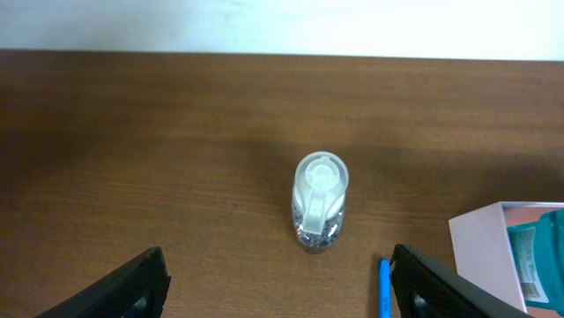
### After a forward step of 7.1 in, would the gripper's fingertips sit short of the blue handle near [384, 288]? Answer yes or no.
No.

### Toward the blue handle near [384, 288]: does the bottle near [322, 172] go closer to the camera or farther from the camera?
farther

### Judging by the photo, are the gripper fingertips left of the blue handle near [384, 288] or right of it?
left

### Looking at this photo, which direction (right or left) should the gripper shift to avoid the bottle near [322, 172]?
left

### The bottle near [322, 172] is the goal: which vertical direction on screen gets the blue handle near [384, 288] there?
up

